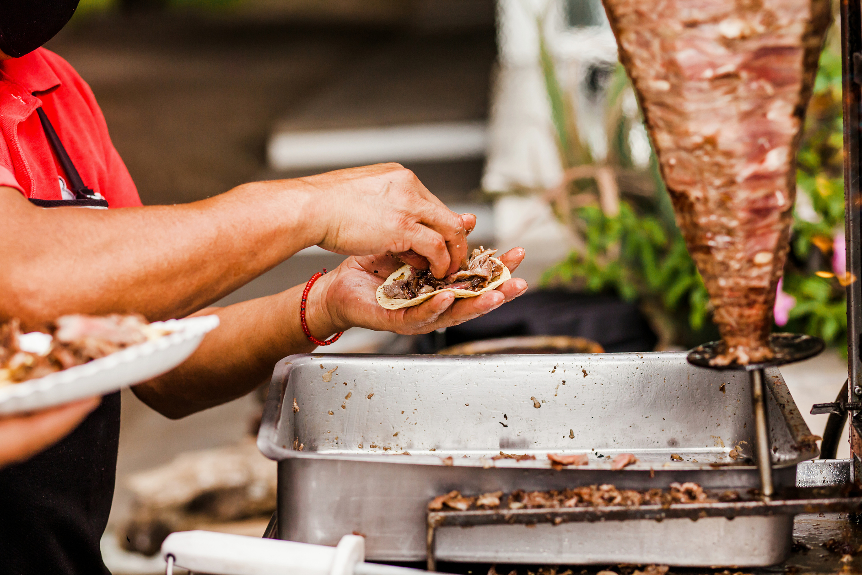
Operator: What is the distance between the camera and the stainless steel tray @ (521, 421)?
Robot: It's roughly 875 mm from the lens.
Operator: I'd like the distance from the camera to the corn tortilla @ (425, 296).
Robot: Roughly 915 mm.
Operator: What's the length of the vector from the stainless steel tray @ (521, 421) to the shredded meat in taco @ (456, 280)?
Robot: roughly 178 mm
Operator: Where along the depth axis is the shredded meat in taco @ (456, 280), counting from the camera?
Robot: The depth is 981 mm.
Operator: Compute the depth of point (159, 232) in camera coordinates.
Robot: It's about 729 mm away.
Operator: what's the real distance the corn tortilla @ (425, 296) to point (309, 480)
Robot: My estimate is 267 mm.
